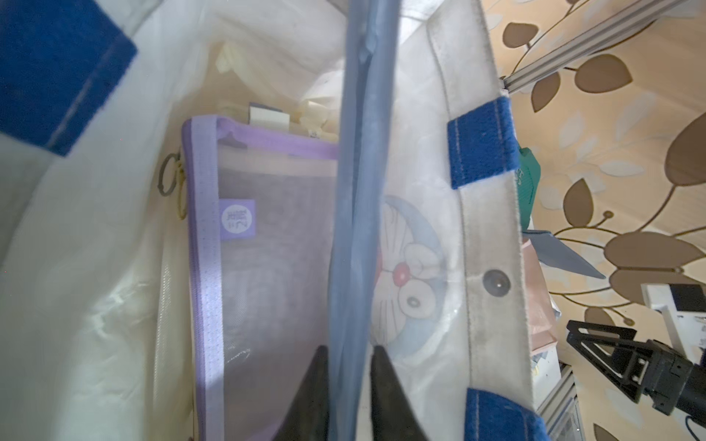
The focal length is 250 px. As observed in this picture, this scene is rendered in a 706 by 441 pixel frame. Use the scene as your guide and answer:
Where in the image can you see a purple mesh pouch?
[267, 229]

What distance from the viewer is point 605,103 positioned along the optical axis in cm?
52.9

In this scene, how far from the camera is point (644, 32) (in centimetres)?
47.2

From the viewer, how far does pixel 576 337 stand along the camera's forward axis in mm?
369

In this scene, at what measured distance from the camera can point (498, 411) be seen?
0.126 m

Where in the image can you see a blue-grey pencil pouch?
[358, 190]

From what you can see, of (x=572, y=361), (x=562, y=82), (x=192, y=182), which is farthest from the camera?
(x=572, y=361)

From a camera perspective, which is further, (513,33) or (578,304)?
(578,304)

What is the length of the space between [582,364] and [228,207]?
2.948 ft

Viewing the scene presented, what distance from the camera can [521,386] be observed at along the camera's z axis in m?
0.122

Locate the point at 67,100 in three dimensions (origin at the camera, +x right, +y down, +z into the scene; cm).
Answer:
(-9.4, -3.7, 8.1)

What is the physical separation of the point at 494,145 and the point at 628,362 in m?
0.385

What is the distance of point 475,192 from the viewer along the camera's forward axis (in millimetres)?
141

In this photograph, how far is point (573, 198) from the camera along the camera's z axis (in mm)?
596

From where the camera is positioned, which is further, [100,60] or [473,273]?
[473,273]

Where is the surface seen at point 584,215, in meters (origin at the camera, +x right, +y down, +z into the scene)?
(0.552, -0.010, 0.584)

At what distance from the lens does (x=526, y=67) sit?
602 mm

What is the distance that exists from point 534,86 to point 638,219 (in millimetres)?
364

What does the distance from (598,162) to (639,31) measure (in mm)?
234
